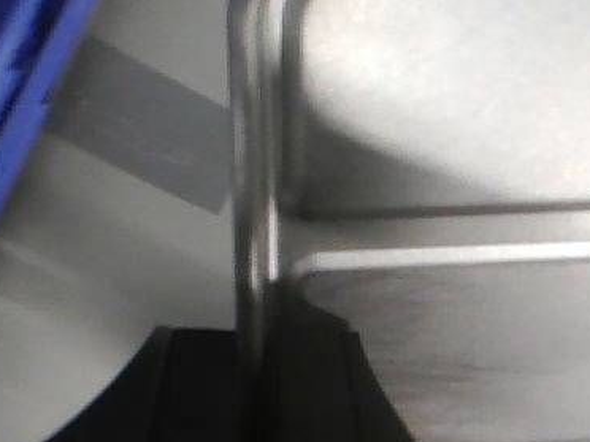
1. Let me know whether point column 524, row 186 is farther from the camera than 300 mm. (Y/N)
N.
2. Where in the image can you see the silver tray?
column 511, row 110
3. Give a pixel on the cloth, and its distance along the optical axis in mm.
I don't see the cloth anywhere in the frame.
4. How far apart are point column 414, row 30 and point column 283, row 328 in real space, point to point? Tell me briefly.
Approximately 49 mm.
